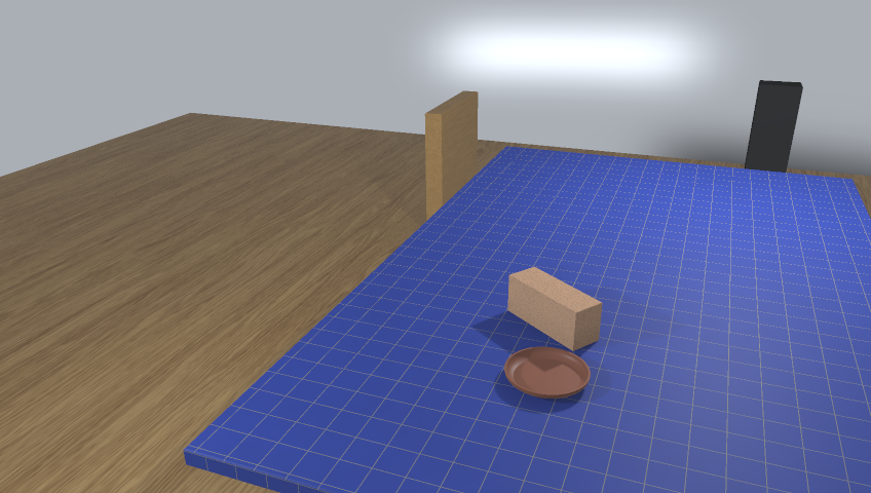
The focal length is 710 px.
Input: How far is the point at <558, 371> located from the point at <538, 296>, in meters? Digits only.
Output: 0.156
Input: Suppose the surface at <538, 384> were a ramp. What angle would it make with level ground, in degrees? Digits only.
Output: 0
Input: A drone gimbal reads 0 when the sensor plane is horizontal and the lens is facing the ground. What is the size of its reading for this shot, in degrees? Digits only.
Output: 66
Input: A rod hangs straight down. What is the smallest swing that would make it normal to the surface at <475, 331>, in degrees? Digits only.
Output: 0
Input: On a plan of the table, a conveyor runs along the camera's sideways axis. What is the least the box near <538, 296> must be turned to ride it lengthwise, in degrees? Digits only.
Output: 56
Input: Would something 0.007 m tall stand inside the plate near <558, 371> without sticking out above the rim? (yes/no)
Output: yes
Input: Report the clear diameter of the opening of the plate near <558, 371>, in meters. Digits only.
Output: 0.129
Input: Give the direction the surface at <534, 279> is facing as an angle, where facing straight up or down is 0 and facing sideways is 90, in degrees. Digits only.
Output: 0
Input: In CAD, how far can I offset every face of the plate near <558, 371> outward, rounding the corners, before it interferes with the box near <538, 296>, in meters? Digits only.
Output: 0.031
